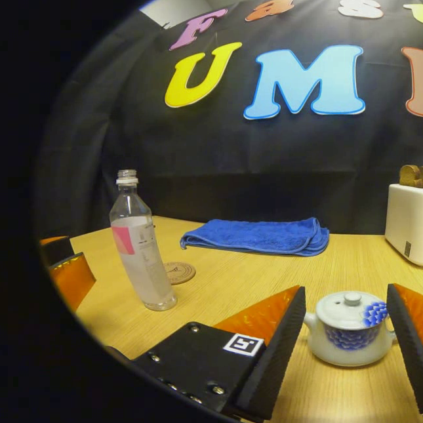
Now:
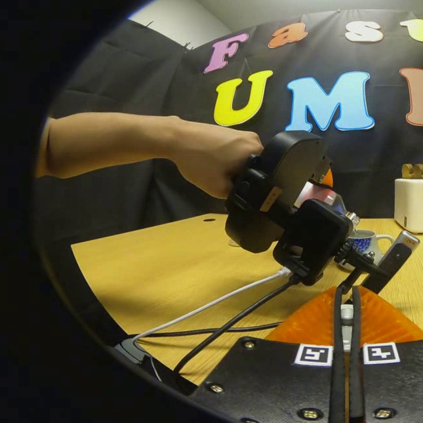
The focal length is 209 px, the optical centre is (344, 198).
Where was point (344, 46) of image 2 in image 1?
[335, 20]
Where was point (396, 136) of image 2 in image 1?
[390, 128]
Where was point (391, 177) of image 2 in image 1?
[383, 181]
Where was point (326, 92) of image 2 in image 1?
[305, 66]
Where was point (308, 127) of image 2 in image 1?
[275, 108]
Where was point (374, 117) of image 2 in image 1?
[365, 99]
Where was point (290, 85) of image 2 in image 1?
[259, 58]
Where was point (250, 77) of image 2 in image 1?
[215, 51]
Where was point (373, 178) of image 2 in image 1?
[357, 181]
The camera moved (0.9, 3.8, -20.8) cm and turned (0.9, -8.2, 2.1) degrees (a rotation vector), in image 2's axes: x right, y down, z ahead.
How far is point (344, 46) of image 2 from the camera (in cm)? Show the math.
Same point in image 1: (335, 20)
Lens distortion: too large to triangulate
Estimated depth ≈ 73.4 cm
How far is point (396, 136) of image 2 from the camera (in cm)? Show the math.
Same point in image 1: (390, 128)
Lens distortion: too large to triangulate
Estimated depth ≈ 73.7 cm
